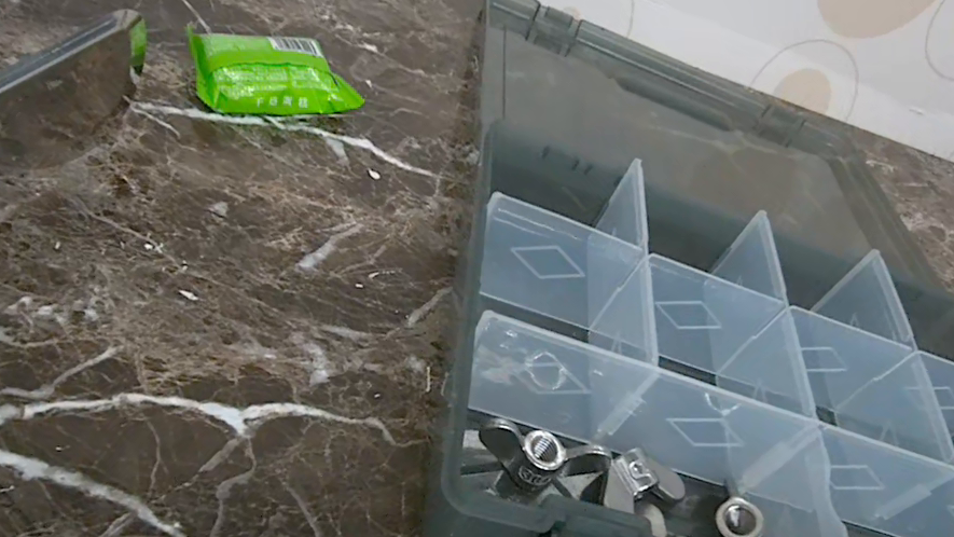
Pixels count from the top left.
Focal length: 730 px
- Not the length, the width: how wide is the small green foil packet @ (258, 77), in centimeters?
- It measures about 3.8 centimetres.
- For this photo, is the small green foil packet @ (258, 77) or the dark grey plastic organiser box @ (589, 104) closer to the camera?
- The closer one is the small green foil packet.
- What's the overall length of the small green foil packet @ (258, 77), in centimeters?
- Maybe 7.3 centimetres.
